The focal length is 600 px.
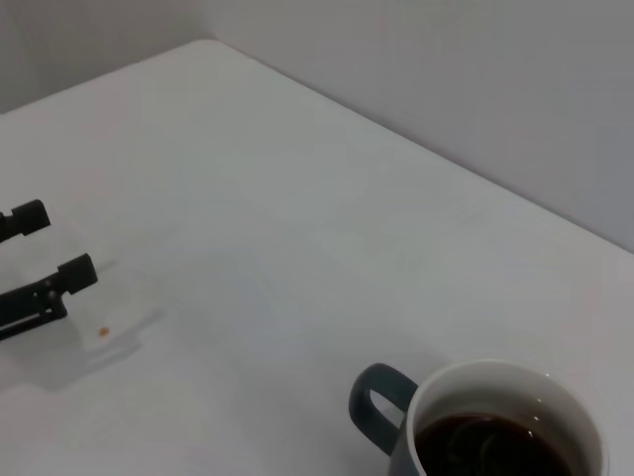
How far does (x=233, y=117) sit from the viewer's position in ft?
1.905

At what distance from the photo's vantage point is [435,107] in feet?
1.607

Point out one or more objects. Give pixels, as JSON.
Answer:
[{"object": "dark brown liquid", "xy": [495, 447]}]

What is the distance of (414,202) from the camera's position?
47.8 cm

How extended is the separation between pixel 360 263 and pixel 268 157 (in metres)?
0.154

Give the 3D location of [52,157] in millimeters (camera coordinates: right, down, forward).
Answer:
(-243, -74, 543)

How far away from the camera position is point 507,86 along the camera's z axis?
422 mm

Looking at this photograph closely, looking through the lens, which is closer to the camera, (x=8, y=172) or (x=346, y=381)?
(x=346, y=381)

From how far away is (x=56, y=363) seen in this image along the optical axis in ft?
1.242

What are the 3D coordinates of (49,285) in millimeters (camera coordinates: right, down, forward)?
(-162, 27, 356)

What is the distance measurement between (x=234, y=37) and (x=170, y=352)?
40.8 cm

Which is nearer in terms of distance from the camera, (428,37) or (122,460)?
(122,460)

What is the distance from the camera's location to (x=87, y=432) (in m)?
0.343

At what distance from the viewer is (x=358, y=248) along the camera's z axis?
443mm

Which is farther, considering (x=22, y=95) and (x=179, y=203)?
(x=22, y=95)

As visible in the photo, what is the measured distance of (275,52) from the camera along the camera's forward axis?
2.033 ft

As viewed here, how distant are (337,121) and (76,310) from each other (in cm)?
28.9

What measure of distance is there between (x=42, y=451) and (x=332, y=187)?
279mm
